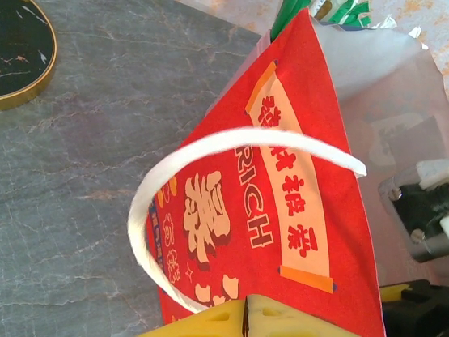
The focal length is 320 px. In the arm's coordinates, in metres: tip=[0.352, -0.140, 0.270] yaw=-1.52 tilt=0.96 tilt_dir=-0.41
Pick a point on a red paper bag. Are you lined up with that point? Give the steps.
Red paper bag: at (259, 220)
Going straight down, the gripper lands at: (105, 317)
Offset right in the picture ≈ 0.036 m
Offset up in the picture ≈ 0.046 m
Picture right, in the arm's axes = (cos(yaw), sin(yaw)) = (cos(-1.52), sin(-1.52)) = (0.051, -0.999)
Picture up, in the arm's axes = (-sin(yaw), cos(yaw)) = (0.999, 0.051)
Move = offset right × picture right + offset up × picture up = 0.036 × (0.051, -0.999) + 0.046 × (0.999, 0.051) = (0.048, -0.034) m
Target = tip + move = (0.352, -0.140) + (0.048, -0.034) = (0.400, -0.174) m
Length of the move = √(0.048² + (-0.034)²) = 0.059 m
Lined up (within 0.02 m)? 0.059 ≥ 0.02, so no
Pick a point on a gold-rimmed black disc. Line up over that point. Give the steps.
Gold-rimmed black disc: at (22, 42)
Going straight down, the gripper lands at: (105, 317)
Offset right in the picture ≈ -0.118 m
Offset up in the picture ≈ 0.258 m
Picture right, in the arm's axes = (cos(yaw), sin(yaw)) = (cos(-1.52), sin(-1.52)) = (0.051, -0.999)
Picture up, in the arm's axes = (-sin(yaw), cos(yaw)) = (0.999, 0.051)
Move = offset right × picture right + offset up × picture up = -0.118 × (0.051, -0.999) + 0.258 × (0.999, 0.051) = (0.252, 0.131) m
Target = tip + move = (0.352, -0.140) + (0.252, 0.131) = (0.604, -0.009) m
Length of the move = √(0.252² + 0.131²) = 0.284 m
Lined up already (within 0.02 m)? 0.284 ≥ 0.02, so no
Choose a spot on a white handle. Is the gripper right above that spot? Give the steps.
White handle: at (225, 141)
Going straight down, the gripper lands at: (105, 317)
Offset right in the picture ≈ -0.021 m (measured in the arm's xy plane; from this camera angle, the point appears right of the landing spot)
Offset up in the picture ≈ 0.039 m
Picture right, in the arm's axes = (cos(yaw), sin(yaw)) = (cos(-1.52), sin(-1.52)) = (0.051, -0.999)
Picture up, in the arm's axes = (-sin(yaw), cos(yaw)) = (0.999, 0.051)
Move = offset right × picture right + offset up × picture up = -0.021 × (0.051, -0.999) + 0.039 × (0.999, 0.051) = (0.038, 0.023) m
Target = tip + move = (0.352, -0.140) + (0.038, 0.023) = (0.390, -0.117) m
Length of the move = √(0.038² + 0.023²) = 0.044 m
Lined up (within 0.02 m)? 0.044 ≥ 0.02, so no
